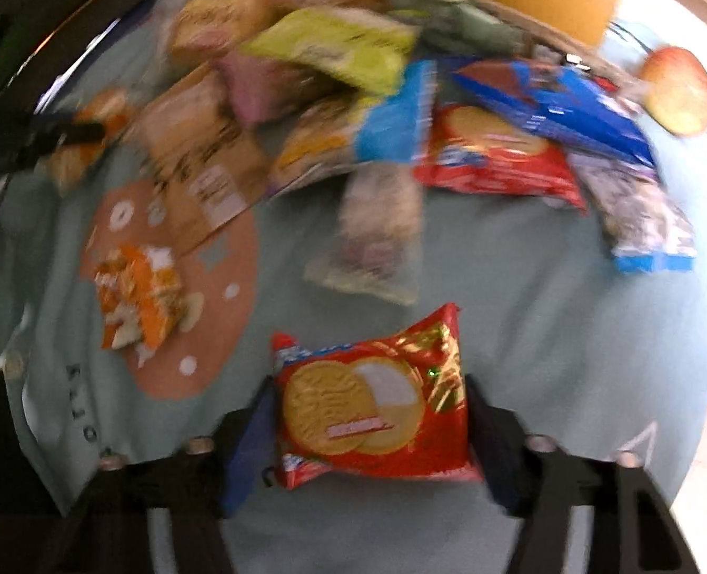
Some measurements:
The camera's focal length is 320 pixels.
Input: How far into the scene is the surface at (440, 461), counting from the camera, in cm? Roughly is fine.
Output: 8
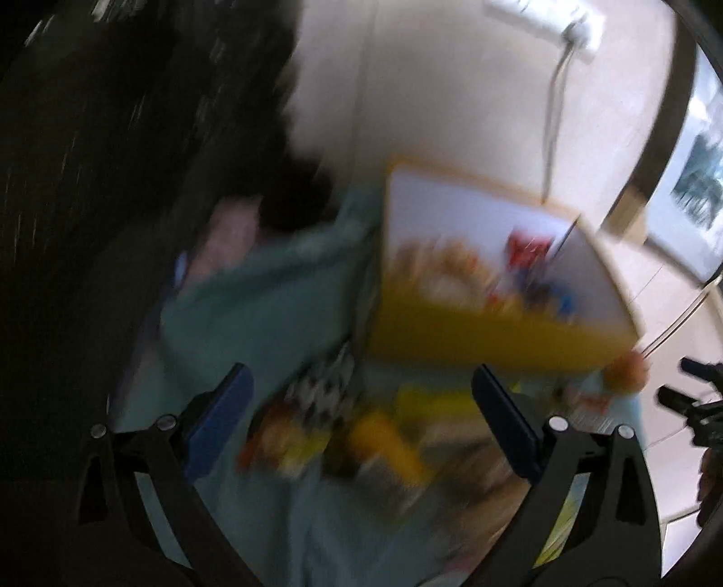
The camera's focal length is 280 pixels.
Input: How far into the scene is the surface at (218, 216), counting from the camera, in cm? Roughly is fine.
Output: 35
